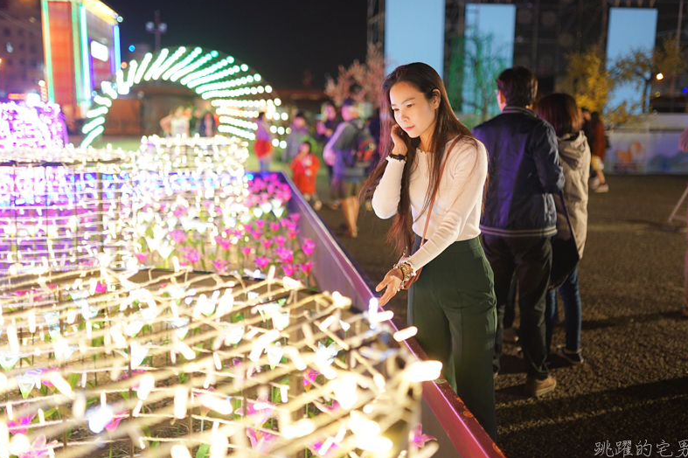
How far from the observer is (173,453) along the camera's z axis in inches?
61.8

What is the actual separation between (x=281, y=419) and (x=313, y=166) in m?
8.92

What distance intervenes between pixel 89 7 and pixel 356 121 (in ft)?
25.4

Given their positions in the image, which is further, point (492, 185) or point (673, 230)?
point (673, 230)

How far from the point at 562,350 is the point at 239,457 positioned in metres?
2.91

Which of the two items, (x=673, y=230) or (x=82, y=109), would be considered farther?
(x=82, y=109)

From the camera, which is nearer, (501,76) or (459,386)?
(459,386)

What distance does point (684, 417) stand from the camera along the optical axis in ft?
10.3

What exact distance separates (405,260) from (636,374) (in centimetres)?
237

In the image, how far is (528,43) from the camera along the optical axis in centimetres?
2522

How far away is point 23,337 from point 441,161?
2.41 m

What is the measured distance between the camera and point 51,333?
2.84 m

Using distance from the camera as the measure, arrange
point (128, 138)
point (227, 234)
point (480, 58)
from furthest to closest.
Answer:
1. point (128, 138)
2. point (480, 58)
3. point (227, 234)

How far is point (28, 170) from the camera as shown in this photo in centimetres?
312

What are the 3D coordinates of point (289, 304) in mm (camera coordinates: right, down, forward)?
(-251, 350, 2822)

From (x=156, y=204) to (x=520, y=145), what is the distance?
319 centimetres

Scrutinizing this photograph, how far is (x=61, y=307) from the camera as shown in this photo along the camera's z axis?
2.50 metres

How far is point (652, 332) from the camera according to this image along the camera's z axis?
14.5 feet

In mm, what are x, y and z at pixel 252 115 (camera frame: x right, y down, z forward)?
(-2690, -3318, 17874)

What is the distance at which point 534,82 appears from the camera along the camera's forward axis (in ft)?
10.7

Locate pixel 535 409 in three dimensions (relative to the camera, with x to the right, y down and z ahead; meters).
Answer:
(1.03, 0.97, 3.29)

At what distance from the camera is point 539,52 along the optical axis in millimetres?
25310

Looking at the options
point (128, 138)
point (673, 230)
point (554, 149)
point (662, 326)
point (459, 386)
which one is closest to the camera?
point (459, 386)
